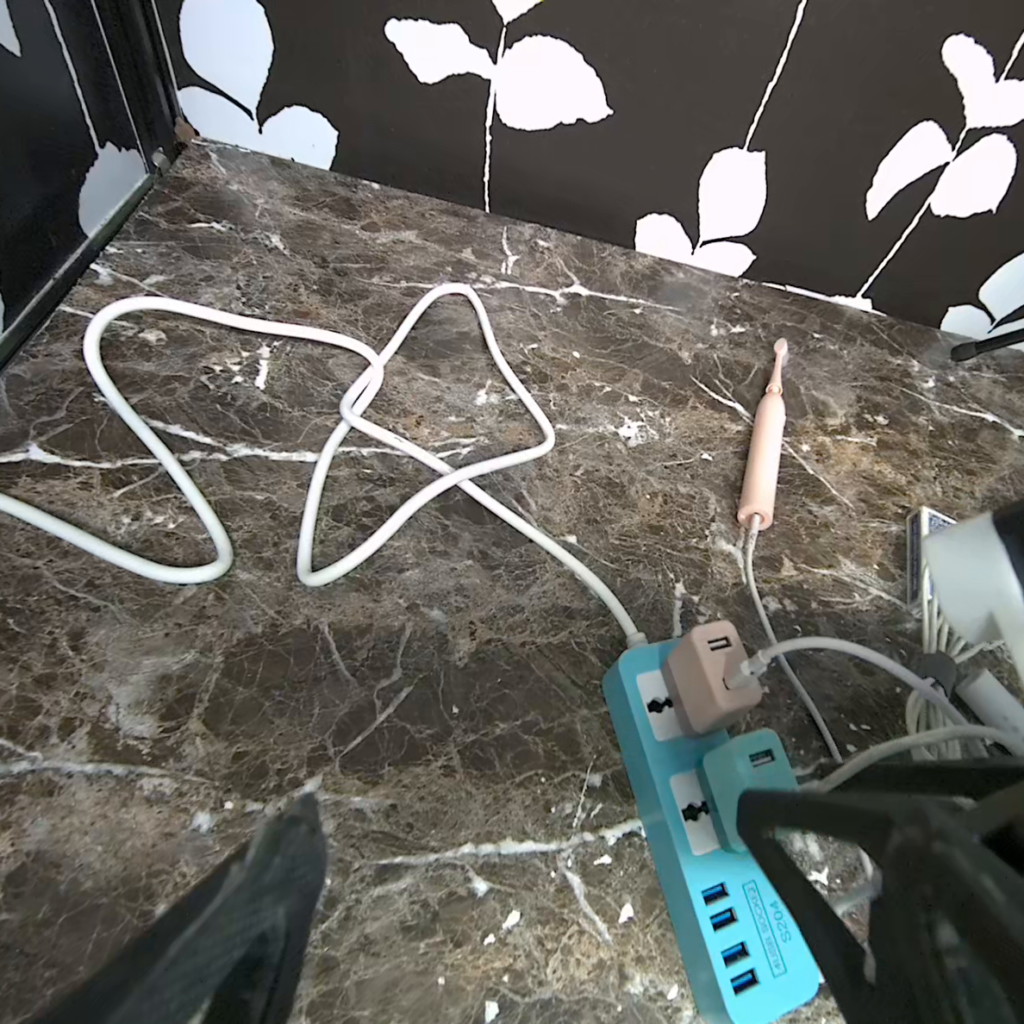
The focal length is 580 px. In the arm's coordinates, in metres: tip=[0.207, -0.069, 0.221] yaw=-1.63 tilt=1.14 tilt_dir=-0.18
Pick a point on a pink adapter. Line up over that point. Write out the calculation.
Pink adapter: at (708, 675)
Where the gripper would land: (468, 923)
Gap right in the image ~ 0.093 m
Gap up in the image ~ 0.088 m
Image right, in the arm's axes = (cos(yaw), sin(yaw)) = (cos(-1.63), sin(-1.63)) = (-0.059, -0.998)
Image up, in the arm's axes = (-sin(yaw), cos(yaw)) = (0.998, -0.059)
Move = gap right * image right + gap up * image up = 0.093 * (-0.059, -0.998) + 0.088 * (0.998, -0.059) = (0.082, -0.098) m
New position = tip + move = (0.207, -0.069) + (0.082, -0.098) = (0.289, -0.167) m
Length of the move = sqrt(0.082**2 + (-0.098)**2) = 0.128 m
Lined up before moving (within 0.02 m)? 0.128 >= 0.02, so no
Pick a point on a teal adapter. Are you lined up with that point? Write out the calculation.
Teal adapter: at (736, 766)
Where the gripper would land: (468, 923)
Gap right in the image ~ 0.102 m
Gap up in the image ~ 0.051 m
Image right, in the arm's axes = (cos(yaw), sin(yaw)) = (cos(-1.63), sin(-1.63)) = (-0.059, -0.998)
Image up, in the arm's axes = (-sin(yaw), cos(yaw)) = (0.998, -0.059)
Move = gap right * image right + gap up * image up = 0.102 * (-0.059, -0.998) + 0.051 * (0.998, -0.059) = (0.045, -0.105) m
New position = tip + move = (0.207, -0.069) + (0.045, -0.105) = (0.252, -0.174) m
Length of the move = sqrt(0.045**2 + (-0.105)**2) = 0.114 m
Lined up (within 0.02 m)? 0.114 >= 0.02, so no
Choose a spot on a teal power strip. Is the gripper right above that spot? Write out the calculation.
Teal power strip: at (721, 903)
Where the gripper would land: (468, 923)
Gap right in the image ~ 0.109 m
Gap up in the image ~ 0.007 m
Image right, in the arm's axes = (cos(yaw), sin(yaw)) = (cos(-1.63), sin(-1.63)) = (-0.059, -0.998)
Image up, in the arm's axes = (-sin(yaw), cos(yaw)) = (0.998, -0.059)
Move = gap right * image right + gap up * image up = 0.109 * (-0.059, -0.998) + 0.007 * (0.998, -0.059) = (0.001, -0.109) m
New position = tip + move = (0.207, -0.069) + (0.001, -0.109) = (0.208, -0.178) m
Length of the move = sqrt(0.001**2 + (-0.109)**2) = 0.109 m
Lined up (within 0.02 m)? 0.109 >= 0.02, so no
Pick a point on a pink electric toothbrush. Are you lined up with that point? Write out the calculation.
Pink electric toothbrush: at (761, 447)
Where the gripper would land: (468, 923)
Gap right in the image ~ 0.189 m
Gap up in the image ~ 0.294 m
Image right, in the arm's axes = (cos(yaw), sin(yaw)) = (cos(-1.63), sin(-1.63)) = (-0.059, -0.998)
Image up, in the arm's axes = (-sin(yaw), cos(yaw)) = (0.998, -0.059)
Move = gap right * image right + gap up * image up = 0.189 * (-0.059, -0.998) + 0.294 * (0.998, -0.059) = (0.282, -0.206) m
New position = tip + move = (0.207, -0.069) + (0.282, -0.206) = (0.489, -0.275) m
Length of the move = sqrt(0.282**2 + (-0.206)**2) = 0.349 m
Lined up (within 0.02 m)? 0.349 >= 0.02, so no
